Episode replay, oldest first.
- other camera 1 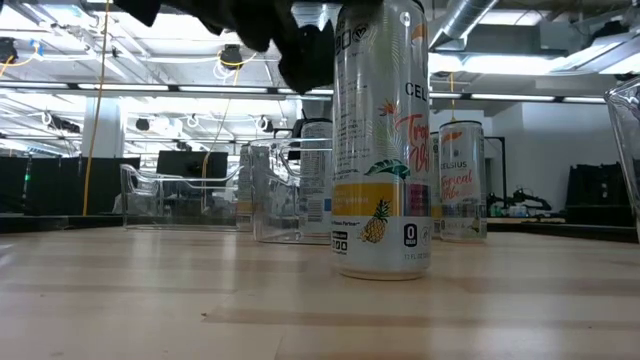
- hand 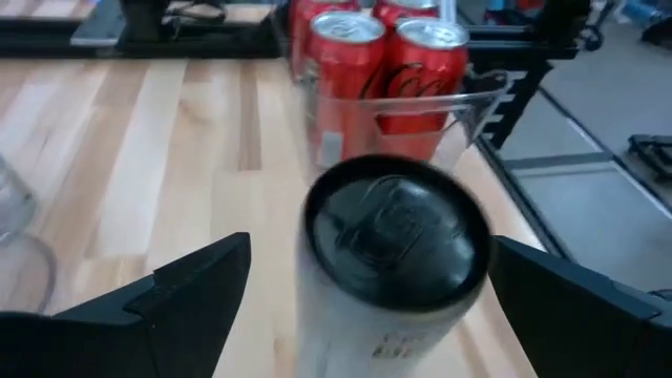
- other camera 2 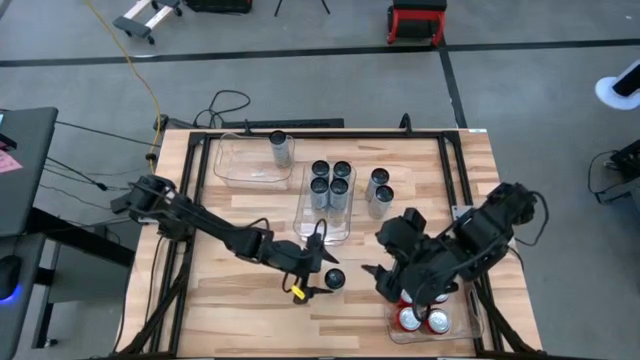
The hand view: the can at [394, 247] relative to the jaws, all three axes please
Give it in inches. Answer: right: 0.2 inches, then up: 0.3 inches, then back: 0.4 inches
